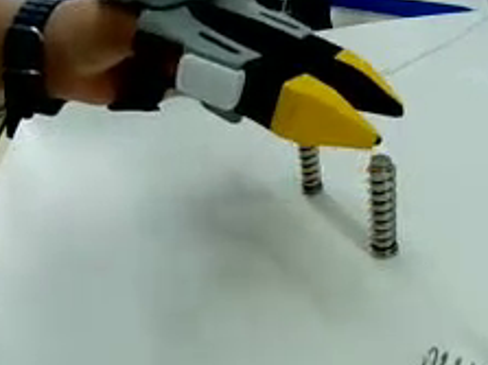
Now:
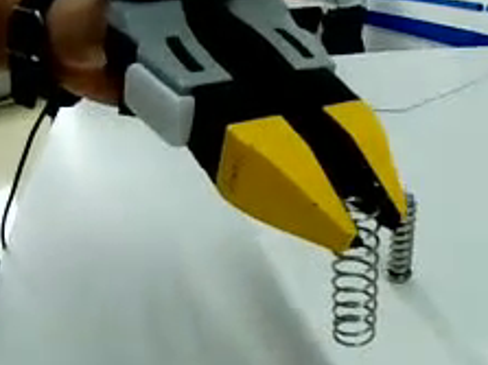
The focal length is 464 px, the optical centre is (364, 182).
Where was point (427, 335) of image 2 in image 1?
[424, 311]
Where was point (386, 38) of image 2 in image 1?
[353, 16]
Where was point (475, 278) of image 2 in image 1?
[470, 243]
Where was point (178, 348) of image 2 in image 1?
[149, 353]
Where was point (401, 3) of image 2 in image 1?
out of view
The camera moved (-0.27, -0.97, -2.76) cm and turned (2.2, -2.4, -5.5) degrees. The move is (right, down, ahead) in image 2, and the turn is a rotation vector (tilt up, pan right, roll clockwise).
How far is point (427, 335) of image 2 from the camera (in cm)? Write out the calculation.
In image 1: (424, 311)
Lens distortion: too large to triangulate
Estimated depth ≈ 24.2 cm
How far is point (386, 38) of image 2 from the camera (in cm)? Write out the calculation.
In image 1: (353, 16)
Lens distortion: too large to triangulate
Estimated depth ≈ 410.7 cm
